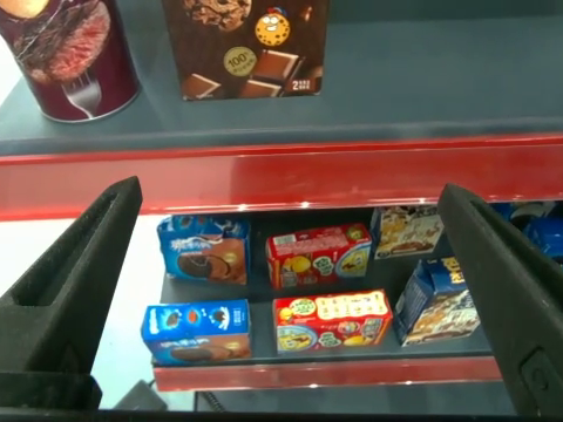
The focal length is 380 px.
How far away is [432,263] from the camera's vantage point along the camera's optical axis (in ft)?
1.573

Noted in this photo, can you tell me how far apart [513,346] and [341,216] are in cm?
52.6

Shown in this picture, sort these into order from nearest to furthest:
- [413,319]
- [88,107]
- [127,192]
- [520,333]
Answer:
[520,333] < [127,192] < [88,107] < [413,319]

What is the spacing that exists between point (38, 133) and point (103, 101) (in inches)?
1.72

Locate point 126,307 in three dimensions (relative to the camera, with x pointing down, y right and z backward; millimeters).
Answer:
(298, -477, -1140)

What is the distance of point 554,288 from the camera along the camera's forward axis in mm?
88

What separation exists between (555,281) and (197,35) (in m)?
0.197

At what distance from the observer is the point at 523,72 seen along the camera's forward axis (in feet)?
0.893

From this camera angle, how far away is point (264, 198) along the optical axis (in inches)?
9.13

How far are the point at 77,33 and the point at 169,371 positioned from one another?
0.457m

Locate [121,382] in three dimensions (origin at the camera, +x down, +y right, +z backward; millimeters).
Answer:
(467, -434, -999)

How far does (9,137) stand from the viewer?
217mm

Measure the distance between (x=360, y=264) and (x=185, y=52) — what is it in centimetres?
44.8

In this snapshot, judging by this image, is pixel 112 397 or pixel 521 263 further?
pixel 112 397

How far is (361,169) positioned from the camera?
230 millimetres

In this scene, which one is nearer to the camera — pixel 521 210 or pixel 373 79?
pixel 373 79

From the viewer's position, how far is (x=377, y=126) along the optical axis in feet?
0.755

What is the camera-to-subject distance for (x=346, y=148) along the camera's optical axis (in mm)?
222

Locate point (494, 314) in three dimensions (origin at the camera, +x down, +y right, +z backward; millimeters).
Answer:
(26, 53, -98)

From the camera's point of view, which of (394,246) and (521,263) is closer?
(521,263)

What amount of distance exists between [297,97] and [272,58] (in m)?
0.032

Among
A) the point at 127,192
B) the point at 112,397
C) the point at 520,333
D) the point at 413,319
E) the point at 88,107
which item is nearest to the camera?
the point at 520,333

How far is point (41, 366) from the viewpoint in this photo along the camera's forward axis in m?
0.068
